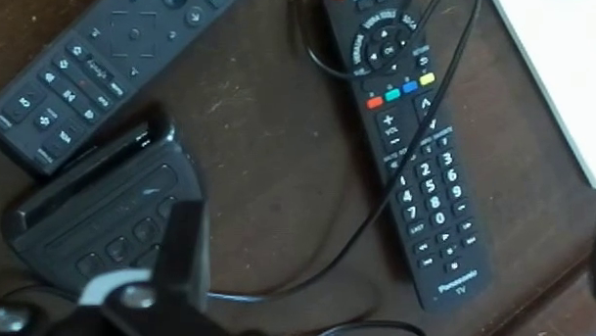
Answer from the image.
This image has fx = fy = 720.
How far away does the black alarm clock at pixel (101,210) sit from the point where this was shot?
roughly 33.3cm
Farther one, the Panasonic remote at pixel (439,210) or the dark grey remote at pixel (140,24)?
the Panasonic remote
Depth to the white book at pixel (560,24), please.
roughly 42.5cm
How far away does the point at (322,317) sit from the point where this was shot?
roughly 43.7cm
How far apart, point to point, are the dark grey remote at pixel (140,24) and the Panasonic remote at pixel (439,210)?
roughly 19.5cm
